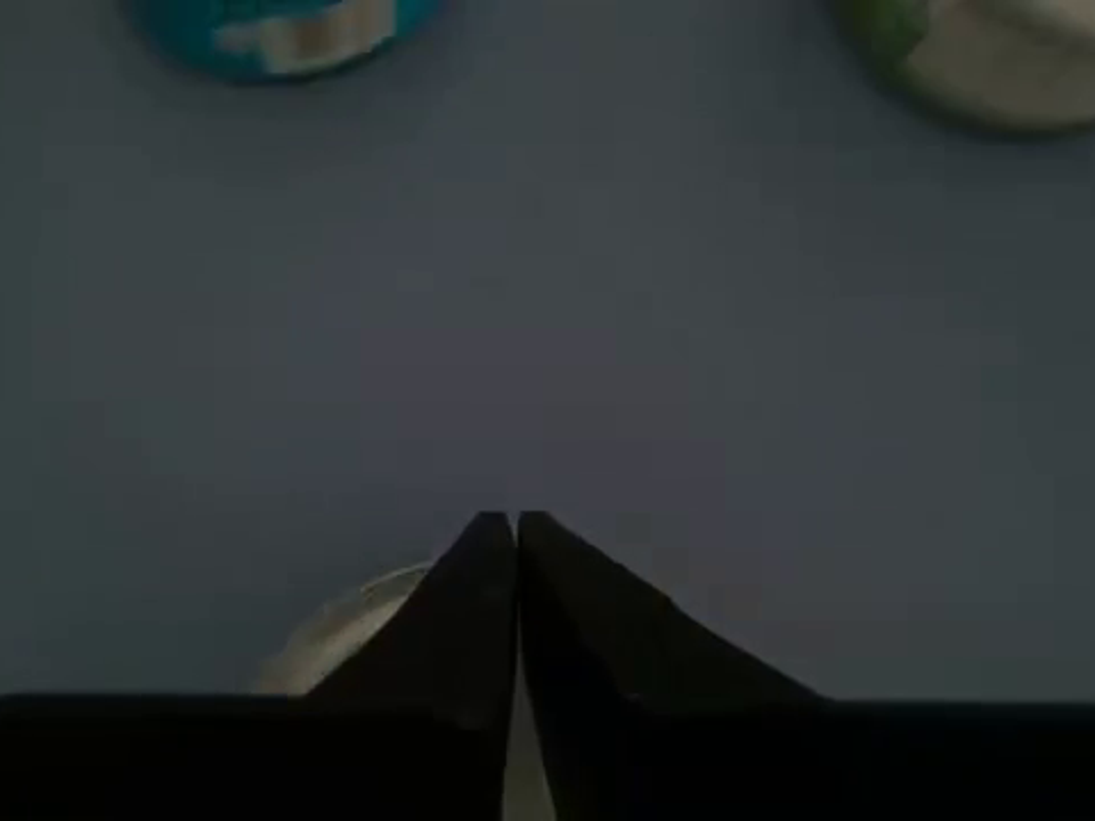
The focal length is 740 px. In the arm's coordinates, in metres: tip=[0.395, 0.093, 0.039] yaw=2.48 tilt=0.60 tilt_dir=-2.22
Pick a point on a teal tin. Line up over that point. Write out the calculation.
Teal tin: pixel (254, 42)
Where the gripper would land: (494, 557)
Offset right in the image ≈ -0.051 m
Offset up in the image ≈ 0.110 m
Image right, in the arm's axes = (cos(yaw), sin(yaw)) = (cos(2.48), sin(2.48)) = (-0.789, 0.614)
Image up, in the arm's axes = (-sin(yaw), cos(yaw)) = (-0.614, -0.789)
Move = offset right × image right + offset up × image up = -0.051 × (-0.789, 0.614) + 0.110 × (-0.614, -0.789) = (-0.027, -0.118) m
New position = tip + move = (0.395, 0.093) + (-0.027, -0.118) = (0.368, -0.025) m
Distance to move = √((-0.027)² + (-0.118)²) = 0.121 m
Lined up to begin with (within 0.02 m)? 0.121 ≥ 0.02, so no
